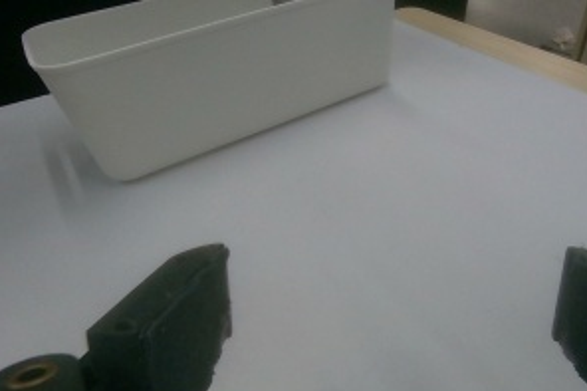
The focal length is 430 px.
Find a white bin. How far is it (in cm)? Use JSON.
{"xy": [173, 74], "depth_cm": 29.2}
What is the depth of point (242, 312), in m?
0.236
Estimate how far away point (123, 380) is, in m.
0.064
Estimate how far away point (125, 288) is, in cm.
25.1
